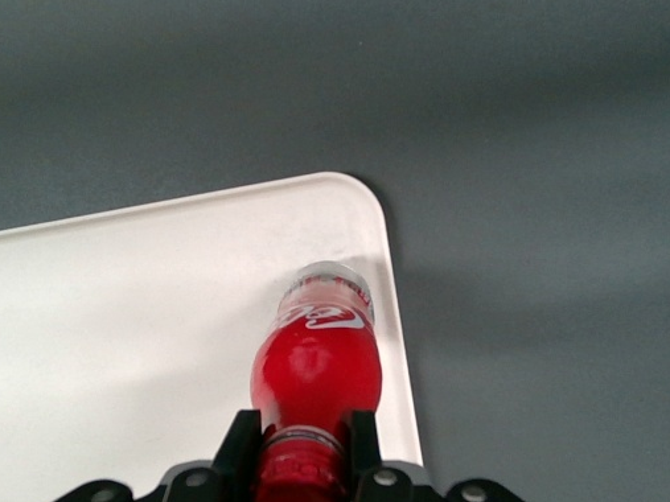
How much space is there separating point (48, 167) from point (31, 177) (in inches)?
0.56

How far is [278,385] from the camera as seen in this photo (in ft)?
0.57

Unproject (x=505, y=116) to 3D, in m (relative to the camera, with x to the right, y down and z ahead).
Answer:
(0.104, -0.082, 0.314)

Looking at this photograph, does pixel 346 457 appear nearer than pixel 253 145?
Yes

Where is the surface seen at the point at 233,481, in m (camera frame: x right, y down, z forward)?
(-0.023, 0.053, 0.115)

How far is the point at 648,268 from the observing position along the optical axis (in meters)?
0.32

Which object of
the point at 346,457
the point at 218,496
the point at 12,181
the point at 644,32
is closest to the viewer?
the point at 218,496

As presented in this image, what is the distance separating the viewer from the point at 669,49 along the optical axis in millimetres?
304

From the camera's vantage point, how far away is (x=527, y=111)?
313mm

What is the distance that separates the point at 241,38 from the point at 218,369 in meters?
0.21

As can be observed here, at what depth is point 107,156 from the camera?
1.080 feet

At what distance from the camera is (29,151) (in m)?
0.33

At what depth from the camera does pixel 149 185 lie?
330 mm

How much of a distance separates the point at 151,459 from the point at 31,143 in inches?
9.05

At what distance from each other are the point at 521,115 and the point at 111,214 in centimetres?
26.8

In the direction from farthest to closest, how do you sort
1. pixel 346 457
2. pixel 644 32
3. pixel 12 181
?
1. pixel 12 181
2. pixel 644 32
3. pixel 346 457

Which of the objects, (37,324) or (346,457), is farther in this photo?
(37,324)

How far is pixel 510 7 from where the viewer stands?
306mm

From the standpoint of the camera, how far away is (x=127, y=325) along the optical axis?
34.2cm

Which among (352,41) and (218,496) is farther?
(352,41)

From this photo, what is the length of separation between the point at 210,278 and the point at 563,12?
0.890 feet

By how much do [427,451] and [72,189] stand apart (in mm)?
296

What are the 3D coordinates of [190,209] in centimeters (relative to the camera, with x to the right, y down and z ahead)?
(-9.3, -2.7, 33.0)
